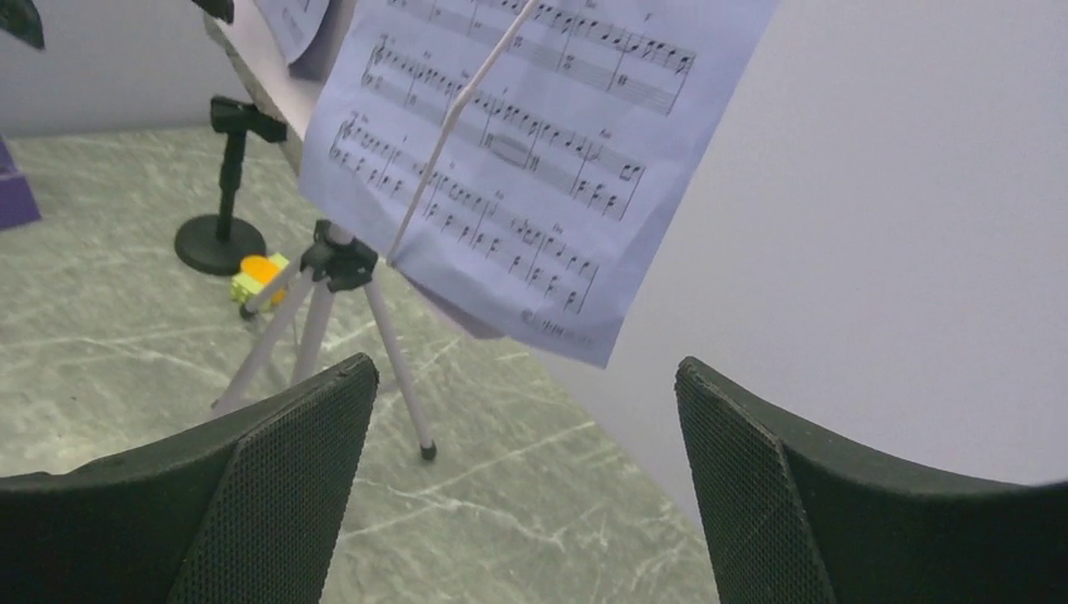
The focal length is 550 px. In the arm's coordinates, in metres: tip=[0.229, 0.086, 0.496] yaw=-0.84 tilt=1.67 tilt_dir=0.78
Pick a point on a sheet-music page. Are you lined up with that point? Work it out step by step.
Sheet-music page: at (576, 145)
Going straight down, the gripper lands: below the picture
Gap right in the picture ≈ 0.012 m
Gap up in the picture ≈ 0.102 m
Picture right, in the arm's axes = (cos(yaw), sin(yaw)) = (cos(-0.84), sin(-0.84)) = (0.667, -0.745)
Picture up, in the arm's axes = (-sin(yaw), cos(yaw)) = (0.745, 0.667)
Move = gap right * picture right + gap up * picture up = 0.012 * (0.667, -0.745) + 0.102 * (0.745, 0.667) = (0.084, 0.059) m
New position = tip + move = (0.229, 0.086) + (0.084, 0.059) = (0.313, 0.145) m
Length of the move = sqrt(0.084^2 + 0.059^2) = 0.103 m
Lined up (within 0.02 m)? 0.103 >= 0.02, so no
